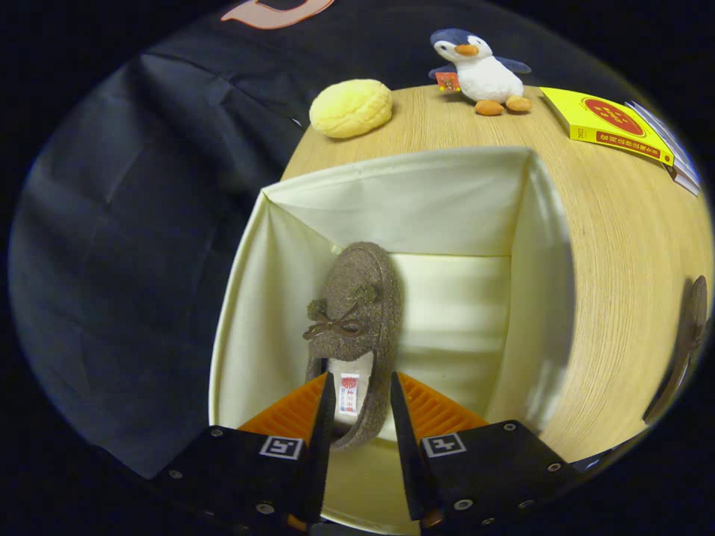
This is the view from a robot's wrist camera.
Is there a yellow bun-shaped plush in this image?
yes

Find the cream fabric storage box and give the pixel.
x=397, y=201

